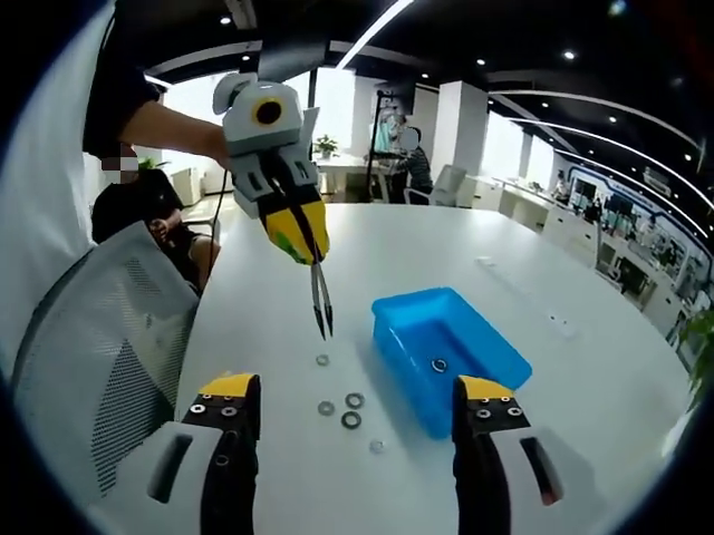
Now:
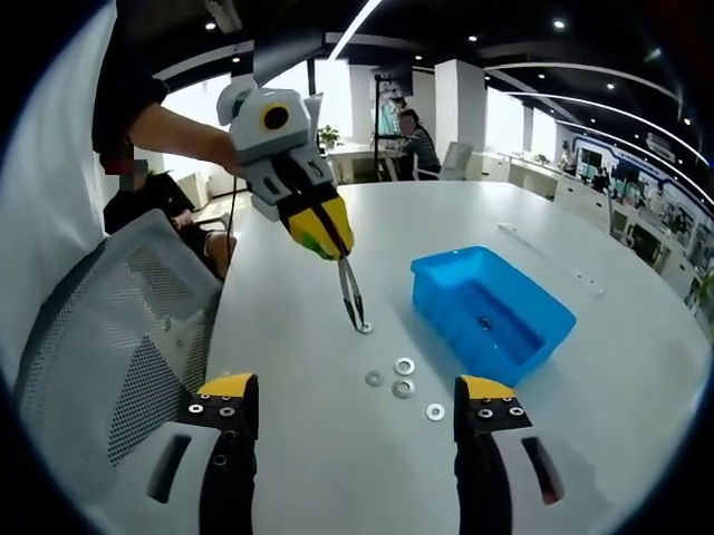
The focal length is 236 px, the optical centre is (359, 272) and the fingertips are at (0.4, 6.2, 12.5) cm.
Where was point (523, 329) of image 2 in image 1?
[479, 372]
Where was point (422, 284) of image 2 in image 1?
[382, 323]
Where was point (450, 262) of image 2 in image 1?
[413, 303]
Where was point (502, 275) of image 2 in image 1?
[465, 318]
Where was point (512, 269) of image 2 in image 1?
[475, 313]
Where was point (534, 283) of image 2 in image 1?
[494, 330]
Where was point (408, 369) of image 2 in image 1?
[358, 402]
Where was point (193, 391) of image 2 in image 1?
[169, 398]
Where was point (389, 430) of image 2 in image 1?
[335, 457]
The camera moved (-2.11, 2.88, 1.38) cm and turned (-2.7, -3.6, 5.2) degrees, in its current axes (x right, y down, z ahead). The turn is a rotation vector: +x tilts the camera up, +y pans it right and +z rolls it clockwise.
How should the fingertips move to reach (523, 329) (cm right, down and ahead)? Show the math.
Same point in image 1: (479, 372)
Lens distortion: too large to triangulate
Depth ≈ 22.2 cm
Right of the camera ≈ 19.3 cm
Down from the camera ≈ 6.6 cm
Offset = (right, down, depth) - fingertips = (19.3, 6.6, 22.2) - (0.4, 6.2, 12.5) = (18.9, 0.4, 9.7) cm
Between the fingers? no
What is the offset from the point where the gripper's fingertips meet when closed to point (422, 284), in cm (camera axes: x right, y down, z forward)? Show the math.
Same point in image 1: (382, 323)
Lens distortion: small
Corrected for the turn = (382, 323) rotated by (2.7, 3.6, -5.2) degrees = (401, 309)
Shift in y = 309 - 284 = 25 px
Pixels from centre = 309 - 272 = 37 px
Depth = (focal length × move down - pixels from centre × move ahead) / shift = (236 × 2.88 - 37 × 1.38) / 25 = (679.68 - 51.06) / 25 = 628.62 / 25 = 25.1 cm
Right of the camera ≈ 6.9 cm
Down from the camera ≈ 1.3 cm
Offset = (right, down, depth) - fingertips = (6.9, 1.3, 25.1) - (0.4, 6.2, 12.5) = (6.5, -4.9, 12.6) cm
Between the fingers? no
